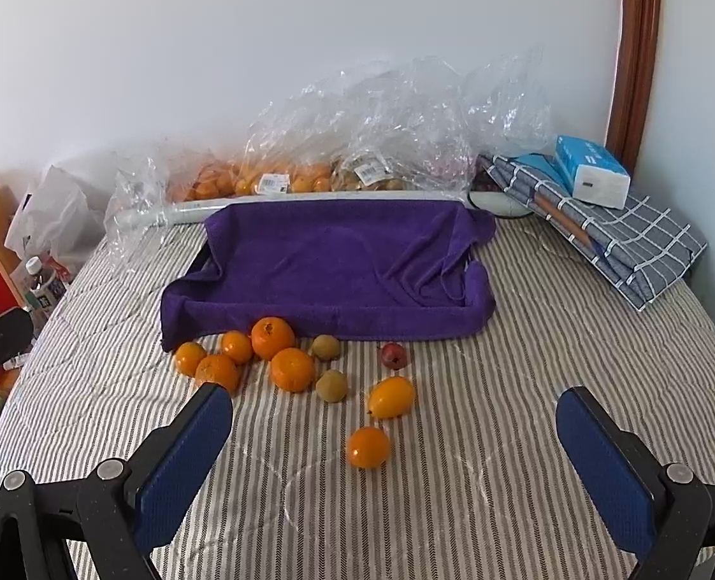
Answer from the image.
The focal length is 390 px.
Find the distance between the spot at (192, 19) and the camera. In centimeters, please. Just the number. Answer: 50.9
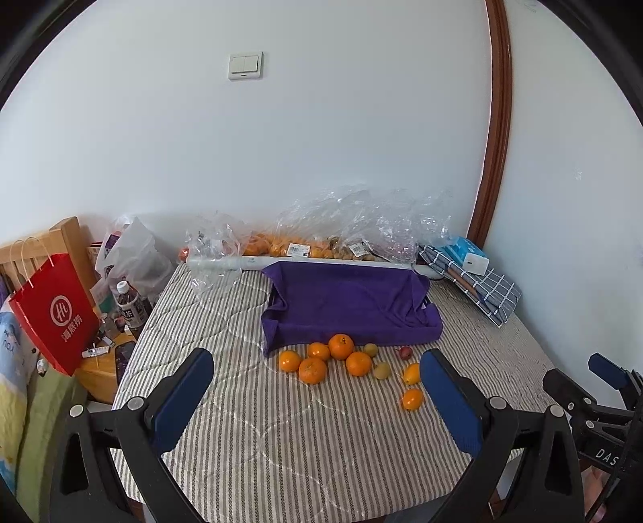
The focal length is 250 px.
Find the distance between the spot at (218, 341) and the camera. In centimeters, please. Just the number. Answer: 40.1
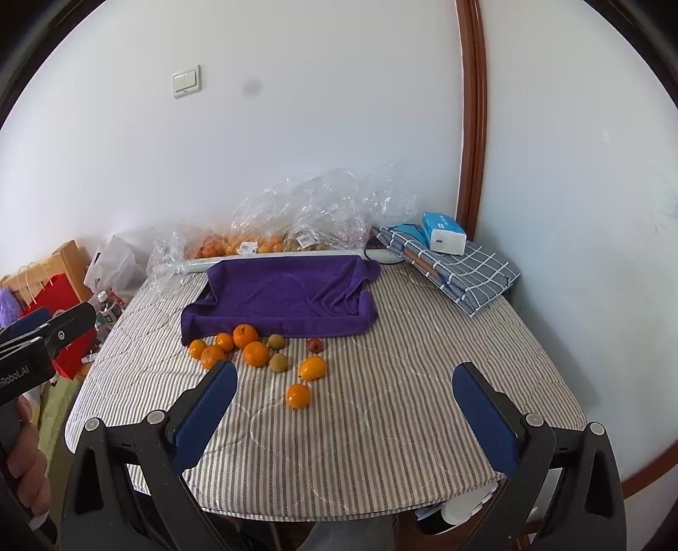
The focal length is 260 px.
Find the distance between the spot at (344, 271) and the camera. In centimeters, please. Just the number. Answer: 55.2
